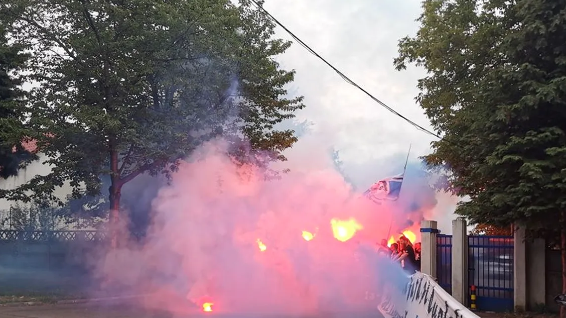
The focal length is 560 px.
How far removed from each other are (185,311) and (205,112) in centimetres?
563

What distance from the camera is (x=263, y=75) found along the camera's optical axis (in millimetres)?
16667

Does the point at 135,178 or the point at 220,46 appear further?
the point at 135,178

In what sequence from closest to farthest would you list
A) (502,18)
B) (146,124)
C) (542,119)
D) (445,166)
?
(542,119) → (502,18) → (146,124) → (445,166)

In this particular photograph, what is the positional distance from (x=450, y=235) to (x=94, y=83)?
385 inches

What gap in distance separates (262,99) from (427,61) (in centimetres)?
507

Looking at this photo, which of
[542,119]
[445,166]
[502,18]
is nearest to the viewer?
[542,119]

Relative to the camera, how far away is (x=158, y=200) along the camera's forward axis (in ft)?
49.7

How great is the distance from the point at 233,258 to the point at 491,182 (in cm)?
630

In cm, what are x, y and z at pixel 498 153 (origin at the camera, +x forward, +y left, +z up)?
(961, -368, 10)

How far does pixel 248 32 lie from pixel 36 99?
6.58m

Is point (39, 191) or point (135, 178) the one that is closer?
point (39, 191)

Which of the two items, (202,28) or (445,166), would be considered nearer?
(202,28)

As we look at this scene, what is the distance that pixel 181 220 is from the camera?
13.9 m

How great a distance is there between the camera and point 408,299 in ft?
32.0

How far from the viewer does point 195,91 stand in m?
14.8

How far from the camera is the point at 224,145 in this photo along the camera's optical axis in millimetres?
16298

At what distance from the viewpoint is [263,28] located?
58.5 ft

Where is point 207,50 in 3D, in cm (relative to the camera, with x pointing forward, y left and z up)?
(1418, 193, 277)

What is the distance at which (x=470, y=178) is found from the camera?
36.2ft

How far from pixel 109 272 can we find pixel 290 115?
7565 mm

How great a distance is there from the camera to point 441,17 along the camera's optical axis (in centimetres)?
1482

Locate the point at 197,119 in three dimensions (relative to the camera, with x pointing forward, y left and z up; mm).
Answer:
(14955, 2294, 1056)
